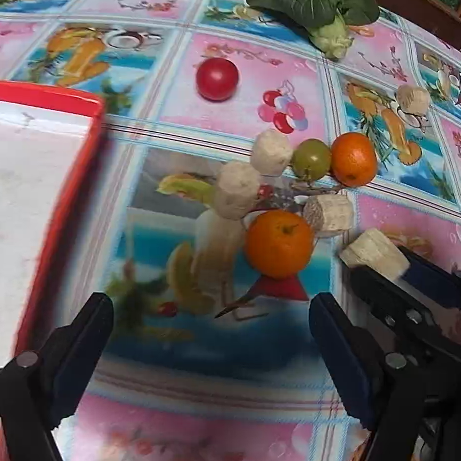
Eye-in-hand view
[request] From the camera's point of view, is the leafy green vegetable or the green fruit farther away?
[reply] the leafy green vegetable
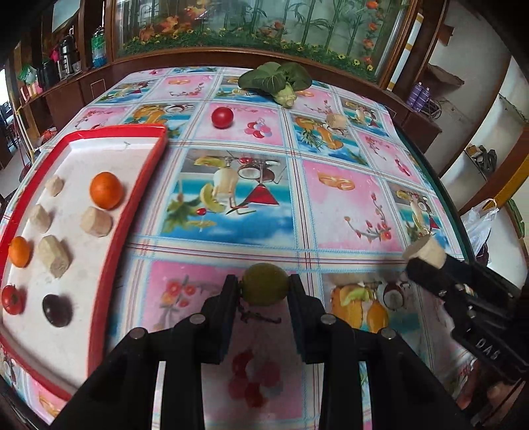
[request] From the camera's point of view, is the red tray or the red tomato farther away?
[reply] the red tomato
